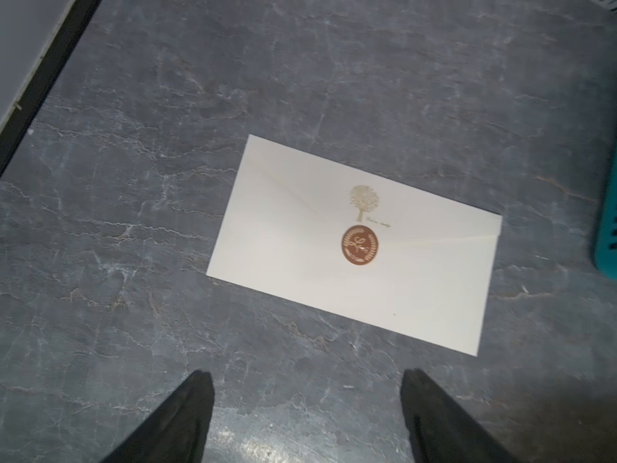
- the depth at point [415, 131]?
Options: 4.7 inches | 8.8 inches
- 8.8 inches
- From where this photo was taken, how far away is point [505, 17]?
Options: 3.0 inches | 9.5 inches | 5.4 inches
- 9.5 inches
- Is point [389, 195] less than 20 inches away from where the picture was taken?
Options: Yes | No
- Yes
- Depth to point [364, 136], please.
Options: 17.0 inches | 8.6 inches | 33.4 inches
- 8.6 inches
- Please compute the straight-line distance between point [389, 195] and point [573, 339].
Options: 3.8 inches | 7.5 inches
- 7.5 inches
- Point [415, 131] from point [380, 262], distance?
Options: 4.3 inches | 2.9 inches
- 4.3 inches
